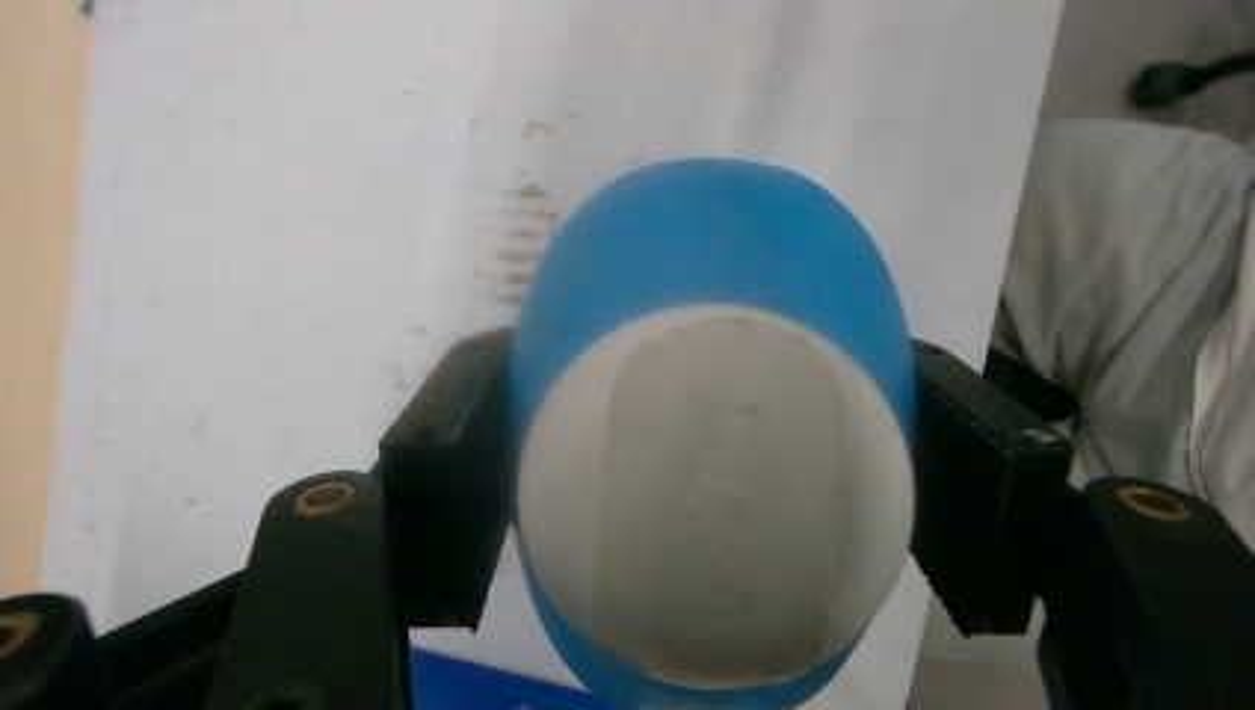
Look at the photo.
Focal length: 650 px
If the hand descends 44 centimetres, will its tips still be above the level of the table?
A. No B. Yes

A. No

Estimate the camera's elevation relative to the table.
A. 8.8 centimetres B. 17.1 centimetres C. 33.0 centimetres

C. 33.0 centimetres

